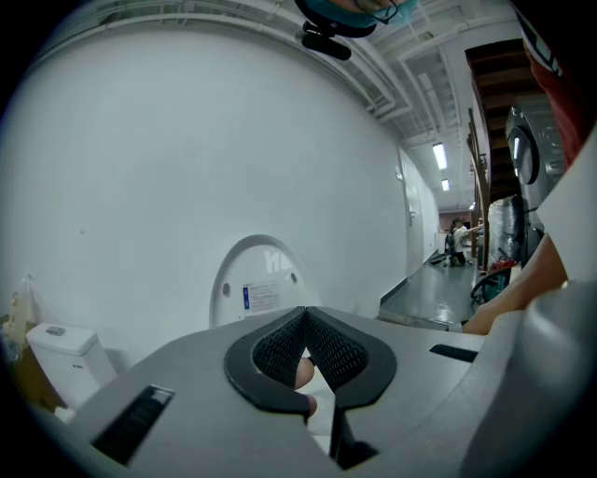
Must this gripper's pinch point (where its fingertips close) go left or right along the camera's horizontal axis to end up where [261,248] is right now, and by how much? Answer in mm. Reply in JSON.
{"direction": "left", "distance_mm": 165}

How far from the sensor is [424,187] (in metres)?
2.934

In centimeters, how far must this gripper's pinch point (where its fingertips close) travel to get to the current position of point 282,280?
47.7

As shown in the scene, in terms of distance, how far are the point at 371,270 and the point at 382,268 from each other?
237 millimetres

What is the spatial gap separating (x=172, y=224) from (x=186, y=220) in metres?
0.054

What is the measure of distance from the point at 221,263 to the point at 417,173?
12.709 feet

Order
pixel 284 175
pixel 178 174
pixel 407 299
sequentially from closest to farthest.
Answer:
pixel 178 174, pixel 284 175, pixel 407 299

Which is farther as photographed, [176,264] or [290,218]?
[290,218]

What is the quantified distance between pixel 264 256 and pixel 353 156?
3.381 feet

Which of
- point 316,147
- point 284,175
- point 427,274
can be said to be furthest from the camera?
point 427,274

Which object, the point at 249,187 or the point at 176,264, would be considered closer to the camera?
the point at 176,264

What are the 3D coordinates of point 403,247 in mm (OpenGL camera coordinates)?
(1341, -114, -1600)

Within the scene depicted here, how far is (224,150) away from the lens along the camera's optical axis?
495 mm

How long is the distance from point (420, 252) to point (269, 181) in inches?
118.04

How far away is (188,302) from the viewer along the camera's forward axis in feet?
1.383

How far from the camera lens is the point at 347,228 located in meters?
0.918

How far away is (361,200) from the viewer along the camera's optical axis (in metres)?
1.031

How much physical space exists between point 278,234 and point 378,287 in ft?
3.616

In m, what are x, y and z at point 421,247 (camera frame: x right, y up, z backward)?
(2.384, -0.173, -2.288)

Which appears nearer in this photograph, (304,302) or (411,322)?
(304,302)

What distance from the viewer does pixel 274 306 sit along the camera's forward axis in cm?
52.5

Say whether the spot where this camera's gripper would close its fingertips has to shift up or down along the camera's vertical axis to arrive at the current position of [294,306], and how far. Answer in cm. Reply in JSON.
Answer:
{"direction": "down", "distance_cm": 23.2}

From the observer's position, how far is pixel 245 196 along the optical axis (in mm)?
553

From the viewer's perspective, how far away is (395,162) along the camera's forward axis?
1617 mm

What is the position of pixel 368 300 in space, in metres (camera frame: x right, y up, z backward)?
(0.591, -0.530, -1.096)

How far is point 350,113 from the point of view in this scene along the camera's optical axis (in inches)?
41.19

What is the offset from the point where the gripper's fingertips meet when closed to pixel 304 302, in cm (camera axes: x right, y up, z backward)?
(0.8, -21.9, -46.9)
